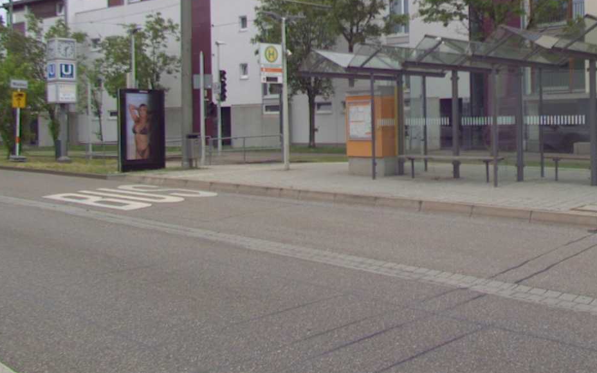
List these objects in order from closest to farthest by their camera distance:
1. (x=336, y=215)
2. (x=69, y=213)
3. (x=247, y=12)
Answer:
(x=336, y=215) < (x=69, y=213) < (x=247, y=12)

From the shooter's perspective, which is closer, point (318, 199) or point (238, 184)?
point (318, 199)

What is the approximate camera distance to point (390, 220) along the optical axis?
970 cm

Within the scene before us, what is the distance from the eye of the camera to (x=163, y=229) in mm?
10419

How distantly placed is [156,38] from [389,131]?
2809 cm

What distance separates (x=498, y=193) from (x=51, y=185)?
40.7 ft

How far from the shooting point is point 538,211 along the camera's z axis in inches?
346

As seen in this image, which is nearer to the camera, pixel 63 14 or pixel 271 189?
pixel 271 189

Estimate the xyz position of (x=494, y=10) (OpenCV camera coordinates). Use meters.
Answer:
(6.29, -5.48, 19.68)

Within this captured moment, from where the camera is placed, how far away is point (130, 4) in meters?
43.8

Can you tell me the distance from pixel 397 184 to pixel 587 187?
366cm

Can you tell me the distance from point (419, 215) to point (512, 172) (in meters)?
4.94

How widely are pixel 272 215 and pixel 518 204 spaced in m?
4.01

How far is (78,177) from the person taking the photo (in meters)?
19.8

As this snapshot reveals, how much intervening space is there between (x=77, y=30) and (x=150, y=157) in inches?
1277

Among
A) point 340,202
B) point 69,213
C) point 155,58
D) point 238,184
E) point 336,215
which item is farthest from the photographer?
point 155,58

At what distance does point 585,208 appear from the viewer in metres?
8.76

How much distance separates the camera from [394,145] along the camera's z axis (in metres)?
14.3

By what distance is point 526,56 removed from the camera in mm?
11621

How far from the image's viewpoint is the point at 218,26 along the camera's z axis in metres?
38.5

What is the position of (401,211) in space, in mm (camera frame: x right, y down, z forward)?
(1676, 407, 10385)

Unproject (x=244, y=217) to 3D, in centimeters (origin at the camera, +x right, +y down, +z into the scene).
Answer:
(-85, 48, 1083)

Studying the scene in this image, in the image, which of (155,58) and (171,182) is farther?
(155,58)
